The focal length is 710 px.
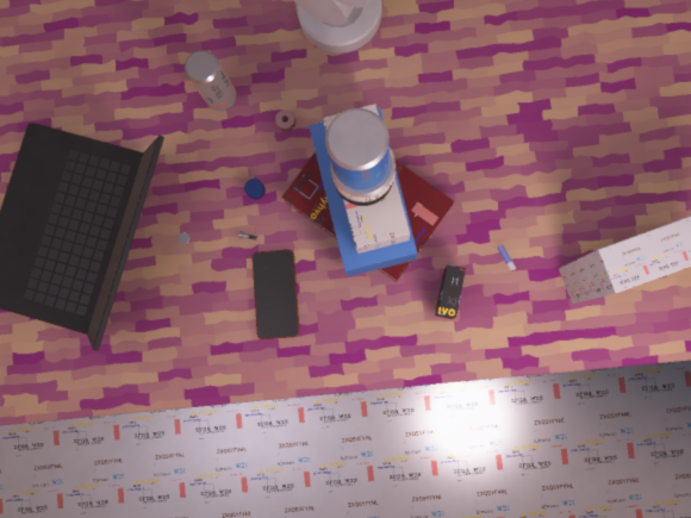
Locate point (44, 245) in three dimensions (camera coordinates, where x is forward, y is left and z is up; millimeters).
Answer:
(1200, 507, 22)

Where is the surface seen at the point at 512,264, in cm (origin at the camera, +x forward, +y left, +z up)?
(114.7, -27.0, -1.0)

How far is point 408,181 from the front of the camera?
115.0cm

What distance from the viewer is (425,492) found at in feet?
5.622

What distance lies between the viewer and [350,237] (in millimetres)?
1060

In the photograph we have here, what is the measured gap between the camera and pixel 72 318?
118.1cm

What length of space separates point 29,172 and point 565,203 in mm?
900

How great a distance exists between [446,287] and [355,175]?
0.996 feet

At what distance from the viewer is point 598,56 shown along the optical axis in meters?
1.191

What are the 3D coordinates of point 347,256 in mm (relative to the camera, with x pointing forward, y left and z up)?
(1056, -3, 3)

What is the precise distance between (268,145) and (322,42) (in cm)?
19.1

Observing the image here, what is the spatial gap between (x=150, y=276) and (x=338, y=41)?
50.1 cm

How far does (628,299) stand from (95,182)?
0.898 meters

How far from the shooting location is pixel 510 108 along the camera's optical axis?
3.902 ft

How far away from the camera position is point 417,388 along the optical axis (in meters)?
1.746

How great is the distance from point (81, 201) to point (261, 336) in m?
0.382

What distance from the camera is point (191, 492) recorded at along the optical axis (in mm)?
1750

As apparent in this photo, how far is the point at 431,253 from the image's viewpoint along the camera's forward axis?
3.831ft
